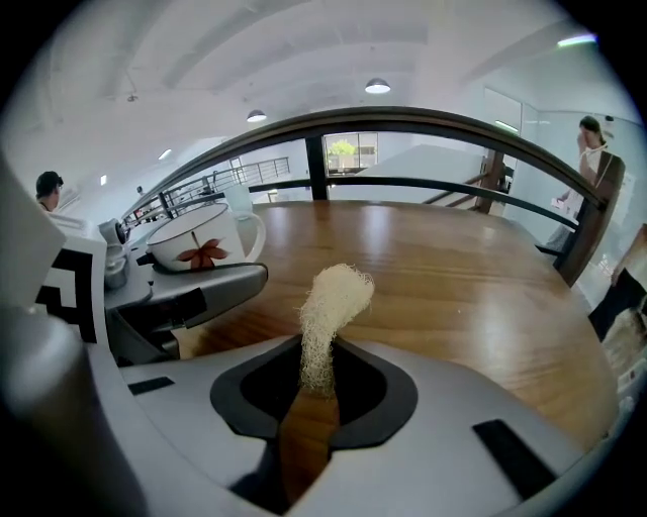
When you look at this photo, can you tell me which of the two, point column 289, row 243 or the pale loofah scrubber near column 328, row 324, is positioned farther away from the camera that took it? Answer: Of point column 289, row 243 and the pale loofah scrubber near column 328, row 324, the more remote from the camera is point column 289, row 243.
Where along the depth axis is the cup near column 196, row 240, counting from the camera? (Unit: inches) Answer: The estimated depth of the cup near column 196, row 240 from the camera is 3.6 in.
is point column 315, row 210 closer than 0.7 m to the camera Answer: yes
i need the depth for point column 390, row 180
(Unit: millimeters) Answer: The estimated depth of point column 390, row 180 from the camera is 452 mm.
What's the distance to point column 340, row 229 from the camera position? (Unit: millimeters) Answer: From where the picture was taken, point column 340, row 229 is about 312 mm away.
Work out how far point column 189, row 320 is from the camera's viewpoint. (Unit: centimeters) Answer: The distance from the camera to point column 189, row 320 is 8.6 cm.
